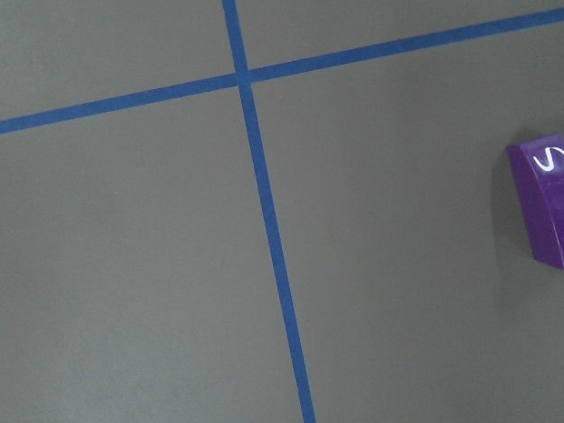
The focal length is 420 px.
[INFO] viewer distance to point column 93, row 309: 35 centimetres
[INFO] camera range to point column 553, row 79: 32 centimetres
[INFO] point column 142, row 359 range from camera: 35 centimetres
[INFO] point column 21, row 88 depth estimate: 33 centimetres
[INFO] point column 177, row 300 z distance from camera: 35 centimetres
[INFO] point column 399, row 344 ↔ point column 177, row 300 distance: 19 centimetres
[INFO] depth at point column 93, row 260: 34 centimetres
